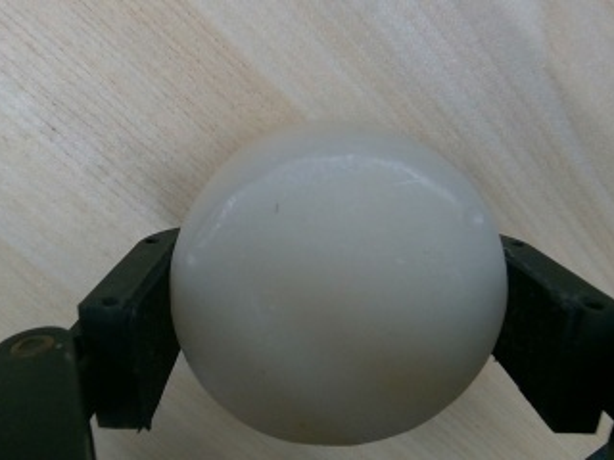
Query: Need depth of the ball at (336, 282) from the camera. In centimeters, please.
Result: 7.4
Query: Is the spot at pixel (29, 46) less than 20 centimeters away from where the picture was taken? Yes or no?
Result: yes
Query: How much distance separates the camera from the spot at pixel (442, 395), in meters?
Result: 0.082
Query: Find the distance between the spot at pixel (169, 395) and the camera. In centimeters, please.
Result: 13.0
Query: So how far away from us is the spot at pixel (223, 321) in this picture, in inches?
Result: 3.0
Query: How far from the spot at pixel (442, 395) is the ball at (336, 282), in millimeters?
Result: 33
